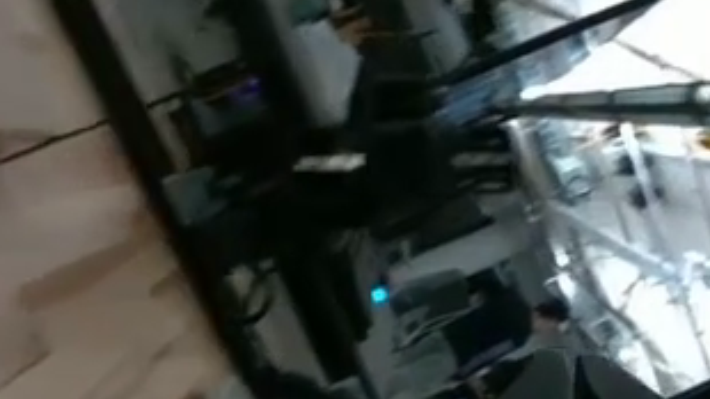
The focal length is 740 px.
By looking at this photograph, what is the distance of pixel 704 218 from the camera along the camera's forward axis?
4.579 m

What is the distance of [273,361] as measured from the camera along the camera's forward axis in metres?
0.614

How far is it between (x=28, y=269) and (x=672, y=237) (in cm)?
478.7

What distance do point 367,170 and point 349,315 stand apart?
0.159 meters

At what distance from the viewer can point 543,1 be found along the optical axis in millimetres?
4914

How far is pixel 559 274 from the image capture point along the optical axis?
4.763m

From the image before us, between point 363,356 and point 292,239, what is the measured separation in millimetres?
142

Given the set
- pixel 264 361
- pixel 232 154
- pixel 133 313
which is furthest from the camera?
pixel 232 154

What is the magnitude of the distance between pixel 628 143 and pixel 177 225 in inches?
184.24

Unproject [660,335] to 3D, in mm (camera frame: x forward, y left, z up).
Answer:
(4541, -1987, -887)

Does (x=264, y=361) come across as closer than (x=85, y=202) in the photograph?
No

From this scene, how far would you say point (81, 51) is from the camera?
0.578 m

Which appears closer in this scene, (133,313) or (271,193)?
(133,313)

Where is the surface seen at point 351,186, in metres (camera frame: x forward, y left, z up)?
(0.729, 0.001, 0.011)

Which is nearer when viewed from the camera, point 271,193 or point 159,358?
point 159,358

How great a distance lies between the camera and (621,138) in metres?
4.816

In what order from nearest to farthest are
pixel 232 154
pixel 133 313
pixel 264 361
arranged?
pixel 133 313, pixel 264 361, pixel 232 154

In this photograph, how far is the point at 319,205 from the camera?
29.17 inches

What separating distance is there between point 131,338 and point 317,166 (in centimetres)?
33.3

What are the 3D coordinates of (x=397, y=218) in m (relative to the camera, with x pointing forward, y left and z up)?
(0.721, -0.042, -0.019)

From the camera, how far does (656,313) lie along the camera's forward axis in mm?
4569

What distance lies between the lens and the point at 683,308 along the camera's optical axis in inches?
177.45

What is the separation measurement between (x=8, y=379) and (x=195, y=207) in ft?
0.900
